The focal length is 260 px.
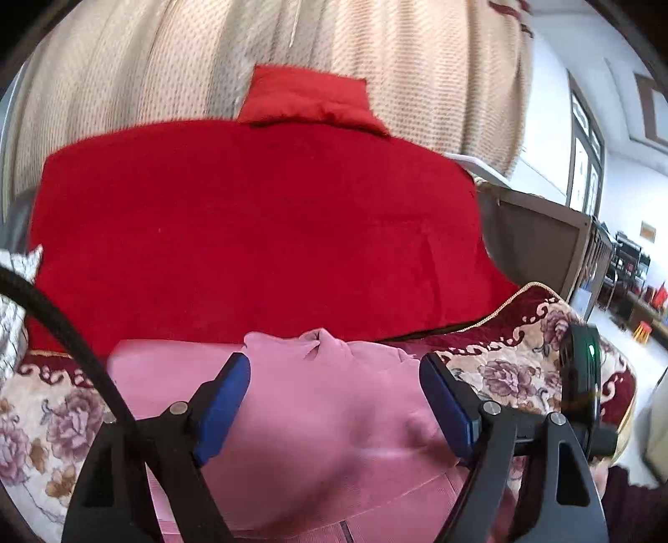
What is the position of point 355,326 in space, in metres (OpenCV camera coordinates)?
(0.048, 0.079, 0.518)

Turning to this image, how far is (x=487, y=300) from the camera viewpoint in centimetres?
64.9

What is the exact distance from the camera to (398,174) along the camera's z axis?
61.6cm

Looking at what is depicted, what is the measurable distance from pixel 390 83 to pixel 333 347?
39.78 inches

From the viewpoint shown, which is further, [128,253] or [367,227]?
[367,227]

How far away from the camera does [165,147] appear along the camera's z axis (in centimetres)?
44.4

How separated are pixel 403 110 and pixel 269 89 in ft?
1.793

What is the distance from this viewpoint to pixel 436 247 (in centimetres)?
61.4

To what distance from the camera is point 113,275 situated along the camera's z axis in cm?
37.8

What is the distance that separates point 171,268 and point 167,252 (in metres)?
0.035

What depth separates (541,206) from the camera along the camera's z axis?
0.705m

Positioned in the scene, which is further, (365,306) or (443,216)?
(443,216)

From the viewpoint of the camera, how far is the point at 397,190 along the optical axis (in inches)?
23.86

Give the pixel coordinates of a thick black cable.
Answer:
(54,318)

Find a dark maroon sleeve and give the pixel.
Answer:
(635, 501)

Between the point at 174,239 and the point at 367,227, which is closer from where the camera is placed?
the point at 174,239

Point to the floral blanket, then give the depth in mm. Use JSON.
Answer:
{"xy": [514, 372], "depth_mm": 396}

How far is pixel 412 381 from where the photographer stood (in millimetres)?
308

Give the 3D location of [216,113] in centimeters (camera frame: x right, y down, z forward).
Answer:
(-37.0, -56.0, 62.5)

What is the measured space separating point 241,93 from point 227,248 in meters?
0.594

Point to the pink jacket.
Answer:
[317, 422]
